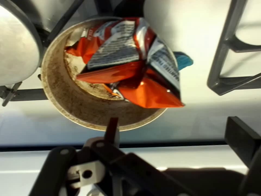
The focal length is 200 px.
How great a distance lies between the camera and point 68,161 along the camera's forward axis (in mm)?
99

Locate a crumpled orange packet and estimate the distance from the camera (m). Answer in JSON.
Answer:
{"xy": [135, 68], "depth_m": 0.186}

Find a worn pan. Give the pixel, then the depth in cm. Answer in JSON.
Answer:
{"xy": [54, 70], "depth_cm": 25.6}

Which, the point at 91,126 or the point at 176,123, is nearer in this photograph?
the point at 91,126

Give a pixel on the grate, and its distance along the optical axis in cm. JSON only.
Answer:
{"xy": [31, 94], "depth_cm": 40.6}

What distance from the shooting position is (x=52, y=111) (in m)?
0.44

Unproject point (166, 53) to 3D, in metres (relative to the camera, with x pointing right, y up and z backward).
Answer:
(0.035, 0.042, -0.189)

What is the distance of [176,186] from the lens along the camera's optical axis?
7.4 centimetres

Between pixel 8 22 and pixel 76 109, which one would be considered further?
pixel 76 109

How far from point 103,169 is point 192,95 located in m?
0.33

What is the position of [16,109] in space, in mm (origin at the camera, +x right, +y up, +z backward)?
(-247, -25, -443)

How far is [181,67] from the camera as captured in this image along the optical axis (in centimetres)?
33.9

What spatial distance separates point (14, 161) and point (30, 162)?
0.03 metres

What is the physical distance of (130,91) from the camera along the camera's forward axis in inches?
7.38

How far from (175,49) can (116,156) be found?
25.0 centimetres

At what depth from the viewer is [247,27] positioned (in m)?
0.28

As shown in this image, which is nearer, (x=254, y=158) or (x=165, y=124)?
(x=254, y=158)

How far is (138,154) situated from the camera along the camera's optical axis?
1.107 ft

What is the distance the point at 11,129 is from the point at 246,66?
18.97 inches

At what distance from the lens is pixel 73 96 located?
29.9 cm
